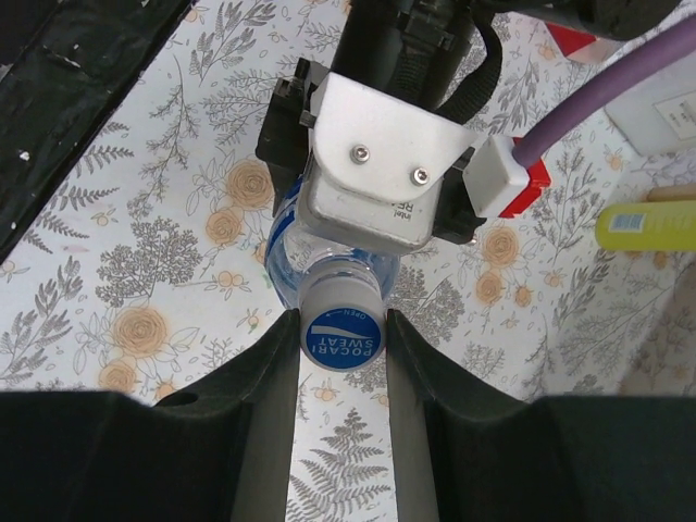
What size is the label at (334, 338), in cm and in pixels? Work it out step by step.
True size ≈ 2.5 cm
Endpoints: (306, 338), (381, 338)
Size in the image = 381 - 306 = 75 px
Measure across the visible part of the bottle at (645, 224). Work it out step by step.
True size ≈ 4.3 cm
Endpoints: (645, 203), (645, 250)
Size in the image = 250 - 203 = 47 px
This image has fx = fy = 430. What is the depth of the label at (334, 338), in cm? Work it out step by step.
Depth = focal length × true size / size in the image = 430 × 2.5 / 75 = 14.3 cm
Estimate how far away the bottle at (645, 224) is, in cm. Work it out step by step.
Depth = focal length × true size / size in the image = 430 × 4.3 / 47 = 39.3 cm
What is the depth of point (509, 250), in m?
0.412
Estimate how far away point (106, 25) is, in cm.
31.9
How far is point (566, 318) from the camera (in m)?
0.432
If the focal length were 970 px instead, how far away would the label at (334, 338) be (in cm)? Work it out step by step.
Depth = focal length × true size / size in the image = 970 × 2.5 / 75 = 32.3 cm
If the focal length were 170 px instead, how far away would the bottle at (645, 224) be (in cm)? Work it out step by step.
Depth = focal length × true size / size in the image = 170 × 4.3 / 47 = 15.6 cm
